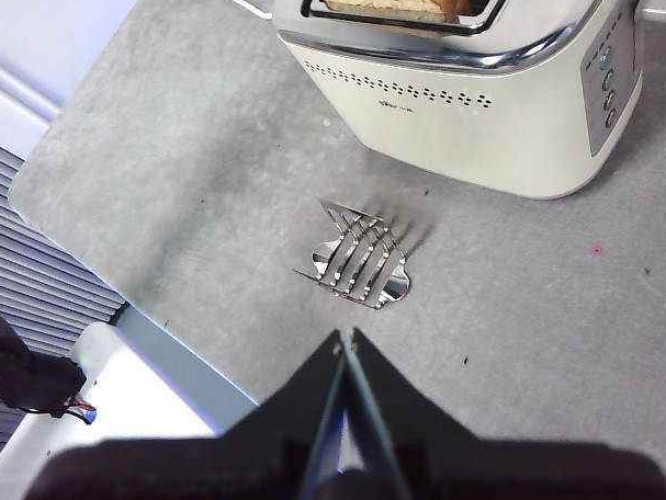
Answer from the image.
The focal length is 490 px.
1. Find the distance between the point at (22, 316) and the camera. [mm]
~1165 mm.
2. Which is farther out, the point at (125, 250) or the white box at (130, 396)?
The point at (125, 250).
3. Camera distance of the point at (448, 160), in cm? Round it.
~42 cm.
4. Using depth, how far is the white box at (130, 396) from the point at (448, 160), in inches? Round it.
~17 in.
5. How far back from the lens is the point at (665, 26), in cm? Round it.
~43 cm.
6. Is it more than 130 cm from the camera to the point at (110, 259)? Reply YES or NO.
NO.
